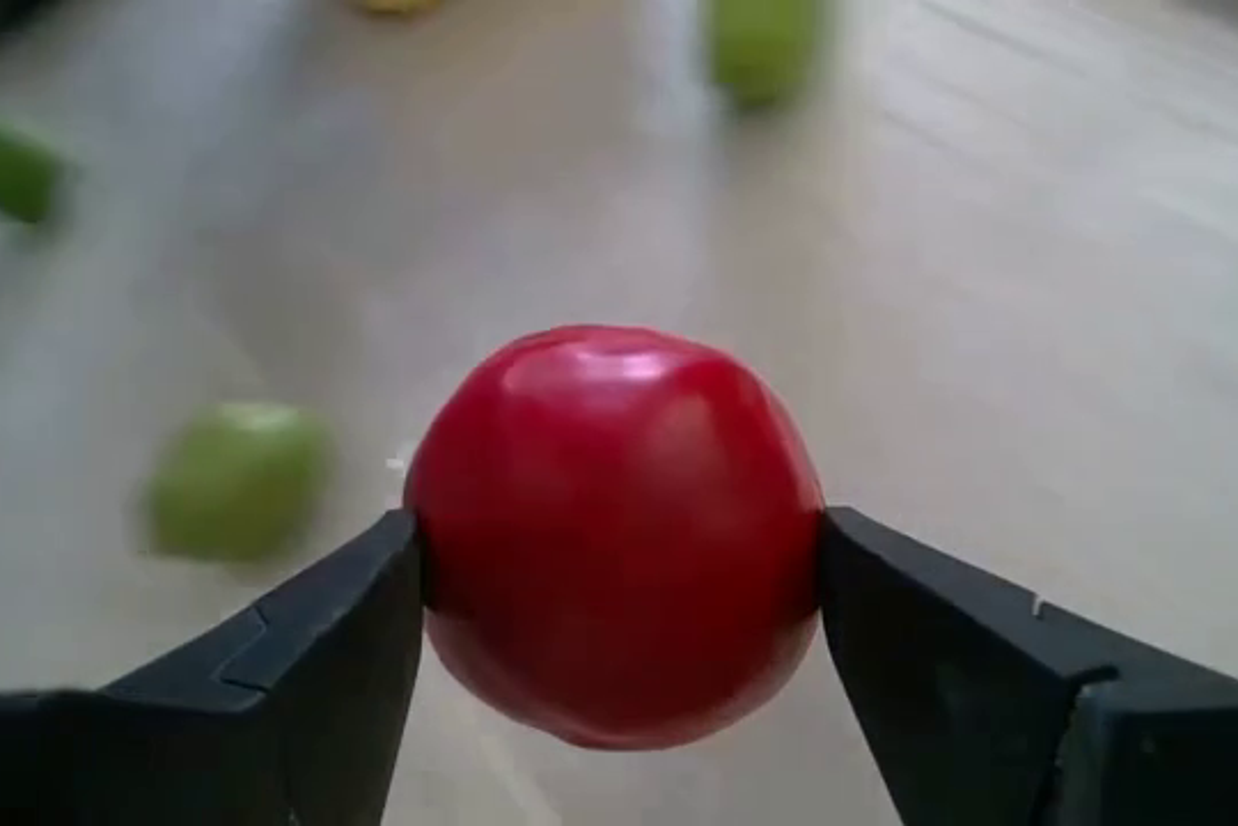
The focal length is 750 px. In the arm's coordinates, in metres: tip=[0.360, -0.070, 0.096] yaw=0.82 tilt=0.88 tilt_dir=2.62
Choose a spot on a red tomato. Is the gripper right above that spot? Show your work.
Red tomato: pixel (615, 533)
Going straight down, the gripper lands at: (633, 542)
Gap right in the image ≈ 0.000 m
Gap up in the image ≈ -0.004 m
Image right, in the arm's axes = (cos(yaw), sin(yaw)) = (cos(0.82), sin(0.82)) = (0.682, 0.731)
Image up, in the arm's axes = (-sin(yaw), cos(yaw)) = (-0.731, 0.682)
Move = gap right × image right + gap up × image up = 0.000 × (0.682, 0.731) + (-0.004) × (-0.731, 0.682) = (0.003, -0.003) m
Goal = tip + move = (0.360, -0.070) + (0.003, -0.003) = (0.363, -0.073) m
Length of the move = √(0.003² + (-0.003)²) = 0.004 m
Lined up (within 0.02 m)? 0.004 < 0.02, so yes
